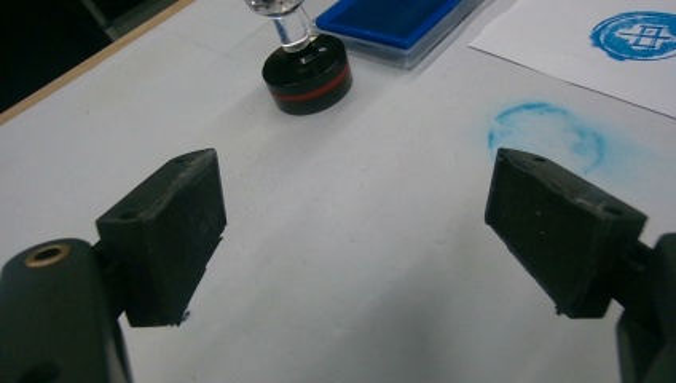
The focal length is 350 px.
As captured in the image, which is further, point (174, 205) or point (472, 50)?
point (472, 50)

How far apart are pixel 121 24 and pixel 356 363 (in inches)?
69.74

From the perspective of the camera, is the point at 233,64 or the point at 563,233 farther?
the point at 233,64

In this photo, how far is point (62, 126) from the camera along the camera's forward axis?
0.943 ft

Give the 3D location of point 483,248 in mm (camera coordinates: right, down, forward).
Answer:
(56, 22, 132)

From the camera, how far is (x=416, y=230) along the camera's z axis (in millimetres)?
144

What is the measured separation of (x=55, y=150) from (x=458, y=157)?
296 mm

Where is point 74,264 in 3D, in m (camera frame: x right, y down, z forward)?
(-0.048, 0.013, 0.062)

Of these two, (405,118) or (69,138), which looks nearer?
(405,118)

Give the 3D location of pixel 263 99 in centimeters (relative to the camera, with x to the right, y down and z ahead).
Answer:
(-4.9, -6.1, 23.2)

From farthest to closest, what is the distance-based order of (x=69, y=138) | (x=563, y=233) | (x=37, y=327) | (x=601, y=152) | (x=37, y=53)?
(x=37, y=53)
(x=69, y=138)
(x=601, y=152)
(x=563, y=233)
(x=37, y=327)

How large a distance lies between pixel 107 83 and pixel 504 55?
33.2 cm

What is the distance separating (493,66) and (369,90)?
0.232ft

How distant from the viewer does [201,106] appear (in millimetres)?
248

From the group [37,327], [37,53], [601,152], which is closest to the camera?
[37,327]

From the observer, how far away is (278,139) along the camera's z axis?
0.20 meters

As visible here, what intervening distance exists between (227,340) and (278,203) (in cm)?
6.6

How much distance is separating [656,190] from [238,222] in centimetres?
17.4

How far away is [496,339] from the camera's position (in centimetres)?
11.2

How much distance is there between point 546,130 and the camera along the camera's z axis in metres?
0.16

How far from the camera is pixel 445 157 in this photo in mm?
163

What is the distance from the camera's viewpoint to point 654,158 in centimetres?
13.6

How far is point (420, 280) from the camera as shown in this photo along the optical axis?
0.13 metres
